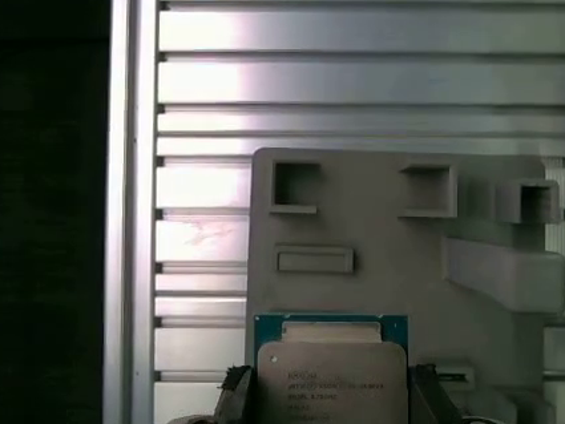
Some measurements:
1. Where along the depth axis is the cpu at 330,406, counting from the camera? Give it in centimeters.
15.0 cm
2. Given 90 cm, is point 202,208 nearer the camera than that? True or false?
true
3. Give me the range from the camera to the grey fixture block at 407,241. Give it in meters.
0.385 m
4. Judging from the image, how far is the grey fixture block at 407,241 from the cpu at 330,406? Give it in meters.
0.250 m
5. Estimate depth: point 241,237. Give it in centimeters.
39.5 cm
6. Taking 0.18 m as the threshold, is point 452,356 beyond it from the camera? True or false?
true
